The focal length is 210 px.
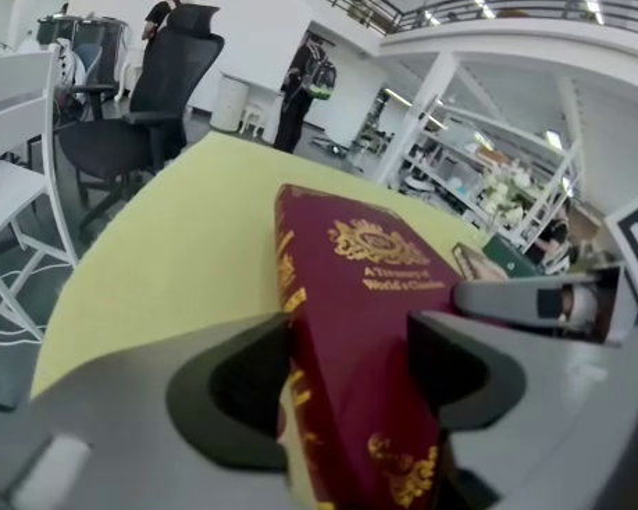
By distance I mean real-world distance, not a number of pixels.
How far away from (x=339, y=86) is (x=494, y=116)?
378.3 cm

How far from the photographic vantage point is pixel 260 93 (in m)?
2.256

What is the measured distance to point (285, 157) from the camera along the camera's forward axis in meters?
0.487

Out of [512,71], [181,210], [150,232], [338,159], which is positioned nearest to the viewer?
[150,232]

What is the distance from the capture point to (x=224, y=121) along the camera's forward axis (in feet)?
7.317

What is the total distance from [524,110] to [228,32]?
4875mm

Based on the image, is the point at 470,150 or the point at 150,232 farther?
the point at 470,150

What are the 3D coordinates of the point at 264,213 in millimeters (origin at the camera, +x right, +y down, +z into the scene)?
(-80, -59, 297)

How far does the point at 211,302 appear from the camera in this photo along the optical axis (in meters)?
0.178

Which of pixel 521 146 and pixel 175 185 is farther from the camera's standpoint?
pixel 521 146

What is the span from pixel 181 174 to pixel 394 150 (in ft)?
9.700

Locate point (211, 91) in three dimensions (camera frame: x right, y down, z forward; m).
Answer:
(-1.598, -2.198, 2.231)

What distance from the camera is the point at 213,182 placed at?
0.966 feet

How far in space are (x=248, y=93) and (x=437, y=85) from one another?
2.563 metres

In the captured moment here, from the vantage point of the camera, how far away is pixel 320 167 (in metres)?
0.535

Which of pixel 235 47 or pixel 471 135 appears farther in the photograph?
pixel 235 47

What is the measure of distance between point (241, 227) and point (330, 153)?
388.9cm

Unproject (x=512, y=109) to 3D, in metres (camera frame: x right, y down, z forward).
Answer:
(3.533, -2.519, 2.231)

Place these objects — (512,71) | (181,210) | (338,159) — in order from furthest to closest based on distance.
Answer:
(338,159) > (512,71) > (181,210)

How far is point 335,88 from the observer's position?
4222mm

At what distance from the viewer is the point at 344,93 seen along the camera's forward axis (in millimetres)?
4370

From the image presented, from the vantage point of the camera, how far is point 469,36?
4.094 ft

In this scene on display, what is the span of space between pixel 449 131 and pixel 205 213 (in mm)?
2517
